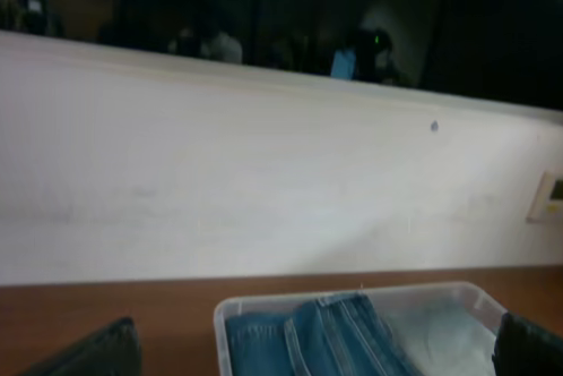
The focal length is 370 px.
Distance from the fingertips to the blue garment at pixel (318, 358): 12 inches.
